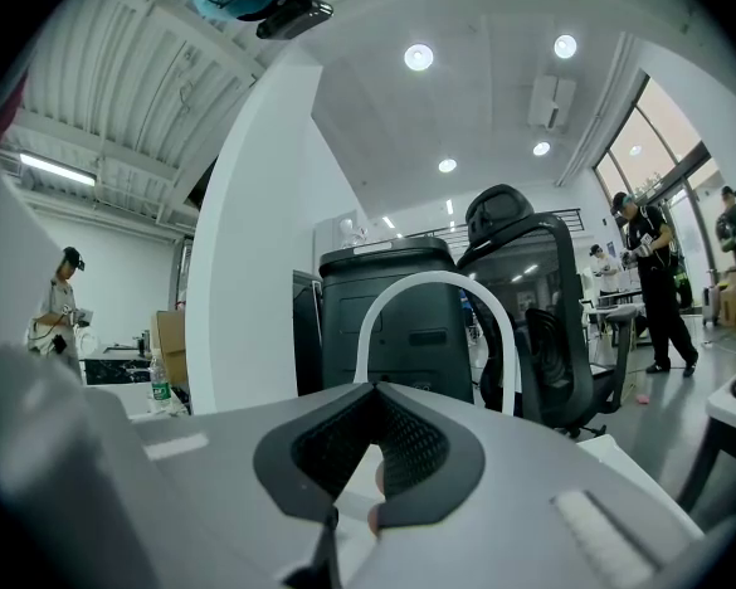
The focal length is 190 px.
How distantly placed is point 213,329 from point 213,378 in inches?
4.03

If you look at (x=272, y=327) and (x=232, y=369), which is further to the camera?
(x=272, y=327)

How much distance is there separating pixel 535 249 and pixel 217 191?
914mm

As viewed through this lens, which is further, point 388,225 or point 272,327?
point 388,225

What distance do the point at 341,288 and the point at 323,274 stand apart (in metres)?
0.109

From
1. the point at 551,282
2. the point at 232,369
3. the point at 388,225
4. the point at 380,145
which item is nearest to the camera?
the point at 232,369

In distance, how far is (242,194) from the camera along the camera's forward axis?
422 millimetres

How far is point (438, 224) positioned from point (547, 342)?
20.175 feet

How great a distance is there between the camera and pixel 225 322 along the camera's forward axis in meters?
0.369

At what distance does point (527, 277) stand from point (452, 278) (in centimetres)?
47.2

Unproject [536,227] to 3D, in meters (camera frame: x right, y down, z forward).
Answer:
(0.472, -0.190, 0.410)

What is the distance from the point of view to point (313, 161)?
222.9 centimetres

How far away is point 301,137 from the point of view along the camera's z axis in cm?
63.5

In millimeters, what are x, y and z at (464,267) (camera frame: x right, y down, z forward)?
(384, -108, 703)

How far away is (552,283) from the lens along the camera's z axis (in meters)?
0.418

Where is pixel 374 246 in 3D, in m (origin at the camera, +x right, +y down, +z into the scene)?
(0.020, -0.158, 0.613)

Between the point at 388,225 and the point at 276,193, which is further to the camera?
the point at 388,225

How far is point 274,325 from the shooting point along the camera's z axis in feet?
1.601

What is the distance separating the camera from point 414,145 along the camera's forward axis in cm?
415.6

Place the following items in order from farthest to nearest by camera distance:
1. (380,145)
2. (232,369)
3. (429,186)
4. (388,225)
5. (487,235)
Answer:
1. (388,225)
2. (429,186)
3. (380,145)
4. (487,235)
5. (232,369)

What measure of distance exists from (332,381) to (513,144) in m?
6.633

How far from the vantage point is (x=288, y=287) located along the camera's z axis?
54.8 cm

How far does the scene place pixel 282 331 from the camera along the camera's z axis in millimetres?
507
